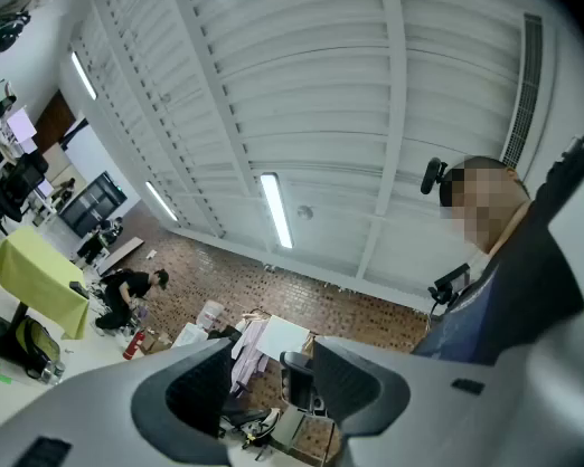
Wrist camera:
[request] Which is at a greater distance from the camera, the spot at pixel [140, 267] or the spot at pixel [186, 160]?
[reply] spot at pixel [140, 267]
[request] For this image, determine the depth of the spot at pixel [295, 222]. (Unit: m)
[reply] 2.73
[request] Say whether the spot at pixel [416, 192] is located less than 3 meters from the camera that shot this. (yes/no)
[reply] Yes
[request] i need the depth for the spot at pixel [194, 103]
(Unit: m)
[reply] 1.74
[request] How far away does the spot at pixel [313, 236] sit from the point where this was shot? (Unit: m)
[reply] 2.78
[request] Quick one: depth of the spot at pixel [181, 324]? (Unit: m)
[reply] 2.41
